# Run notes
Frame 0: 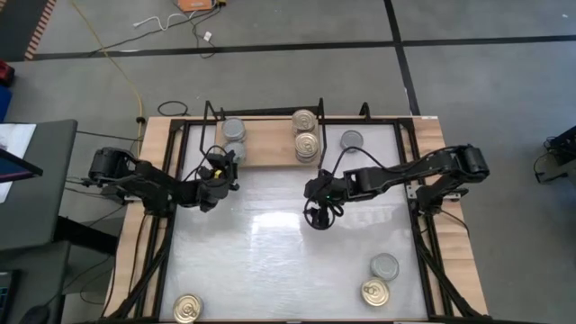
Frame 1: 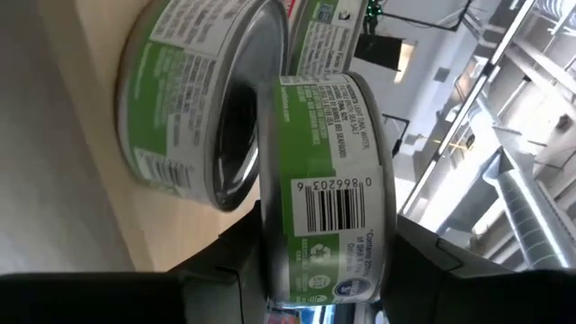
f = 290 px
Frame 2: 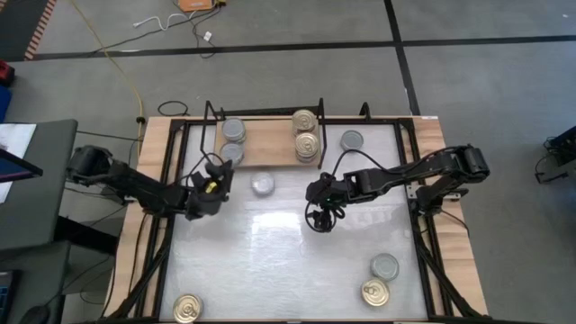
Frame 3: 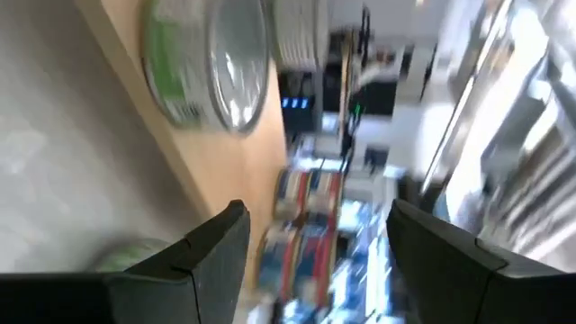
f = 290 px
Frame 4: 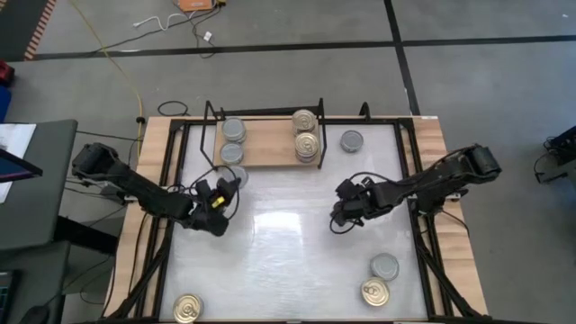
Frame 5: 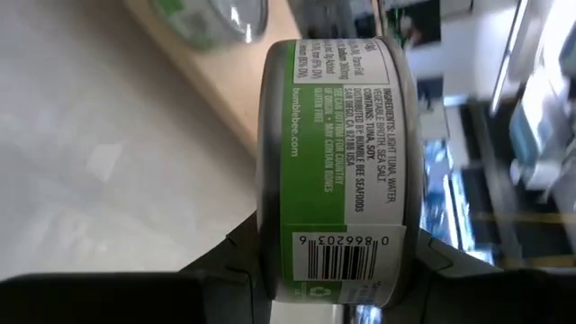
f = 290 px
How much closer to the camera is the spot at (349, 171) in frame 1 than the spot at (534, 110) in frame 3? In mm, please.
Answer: 2525 mm
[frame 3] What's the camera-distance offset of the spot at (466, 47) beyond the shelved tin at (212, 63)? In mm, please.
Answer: 3001 mm
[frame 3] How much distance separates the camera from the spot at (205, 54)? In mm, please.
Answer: 118 mm
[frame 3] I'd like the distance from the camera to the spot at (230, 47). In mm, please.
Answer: 137 mm
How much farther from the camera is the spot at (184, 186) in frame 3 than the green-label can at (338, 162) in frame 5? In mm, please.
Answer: 122 mm
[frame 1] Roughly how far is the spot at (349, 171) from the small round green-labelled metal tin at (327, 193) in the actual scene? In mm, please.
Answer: 8 mm
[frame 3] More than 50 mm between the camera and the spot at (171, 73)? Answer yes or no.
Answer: yes
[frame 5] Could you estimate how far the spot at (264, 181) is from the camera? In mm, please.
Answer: 67 mm
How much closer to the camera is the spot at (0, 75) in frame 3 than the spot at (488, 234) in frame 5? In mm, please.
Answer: 3217 mm
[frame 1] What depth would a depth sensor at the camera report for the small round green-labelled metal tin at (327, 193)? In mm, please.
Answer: 71 mm
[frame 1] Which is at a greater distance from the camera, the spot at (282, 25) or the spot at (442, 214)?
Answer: the spot at (442, 214)
